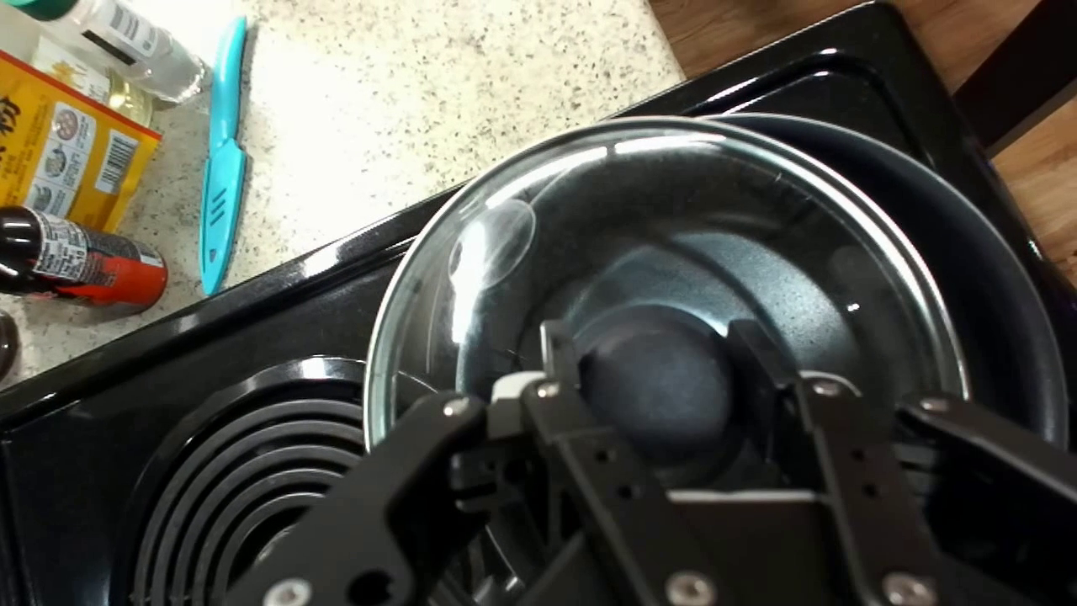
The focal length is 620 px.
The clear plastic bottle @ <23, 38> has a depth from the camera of 35.3 cm.
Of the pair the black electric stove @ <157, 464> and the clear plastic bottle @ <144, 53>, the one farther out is the clear plastic bottle.
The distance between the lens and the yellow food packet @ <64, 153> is 38.1 cm.
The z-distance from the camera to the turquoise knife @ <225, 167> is 41.5 cm.
